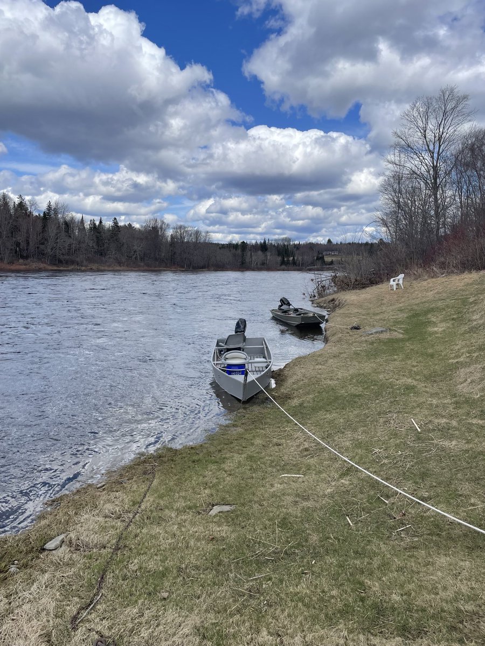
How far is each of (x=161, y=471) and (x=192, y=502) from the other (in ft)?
4.48

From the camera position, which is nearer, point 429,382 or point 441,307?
point 429,382

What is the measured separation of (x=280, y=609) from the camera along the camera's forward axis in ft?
11.1

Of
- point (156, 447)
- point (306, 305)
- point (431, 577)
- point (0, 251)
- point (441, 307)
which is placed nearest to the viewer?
point (431, 577)

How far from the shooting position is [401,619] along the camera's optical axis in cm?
318

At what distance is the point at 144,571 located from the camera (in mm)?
3988

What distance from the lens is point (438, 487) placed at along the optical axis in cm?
507

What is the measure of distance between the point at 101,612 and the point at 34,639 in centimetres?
52

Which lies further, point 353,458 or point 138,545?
point 353,458

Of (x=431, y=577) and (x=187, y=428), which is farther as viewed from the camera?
(x=187, y=428)

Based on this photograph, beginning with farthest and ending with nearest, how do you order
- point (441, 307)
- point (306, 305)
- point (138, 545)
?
point (306, 305) > point (441, 307) > point (138, 545)

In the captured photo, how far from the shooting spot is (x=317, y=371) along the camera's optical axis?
38.7 ft

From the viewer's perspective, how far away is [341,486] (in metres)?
5.45

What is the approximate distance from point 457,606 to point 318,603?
114 centimetres

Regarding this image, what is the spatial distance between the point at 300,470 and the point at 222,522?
174cm

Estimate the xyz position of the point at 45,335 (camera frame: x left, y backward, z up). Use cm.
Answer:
(989, -1956, -61)

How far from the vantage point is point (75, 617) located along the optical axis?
11.2ft

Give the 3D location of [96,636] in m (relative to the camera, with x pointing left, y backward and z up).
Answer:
(1.21, -3.23, -2.60)

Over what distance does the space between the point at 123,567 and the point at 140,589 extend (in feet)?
1.39

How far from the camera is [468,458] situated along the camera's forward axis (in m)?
5.62

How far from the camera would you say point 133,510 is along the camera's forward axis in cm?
526

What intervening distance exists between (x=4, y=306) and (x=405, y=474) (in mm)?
31306

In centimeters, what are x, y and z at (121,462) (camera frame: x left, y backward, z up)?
(229, -738, -264)
